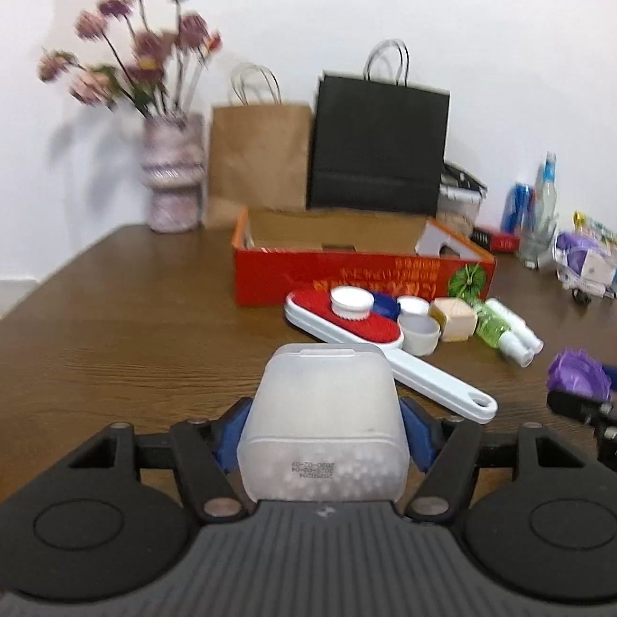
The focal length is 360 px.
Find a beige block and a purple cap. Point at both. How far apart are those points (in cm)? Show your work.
Beige block: pixel (455, 320), depth ≈ 35.6 cm
Purple cap: pixel (578, 374), depth ≈ 19.4 cm
Gap across the image ≈ 5.0 cm
Depth gap = 35.6 − 19.4 = 16.2 cm
Total distance = √(gap across the image² + depth gap²) = √(5.0² + 16.2²) = 17.0 cm
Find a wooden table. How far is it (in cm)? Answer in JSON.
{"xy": [116, 332], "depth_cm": 32.6}
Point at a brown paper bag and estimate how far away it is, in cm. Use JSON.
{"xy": [258, 157], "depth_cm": 63.4}
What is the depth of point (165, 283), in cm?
43.9
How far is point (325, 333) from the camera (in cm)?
32.8
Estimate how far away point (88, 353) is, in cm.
28.7
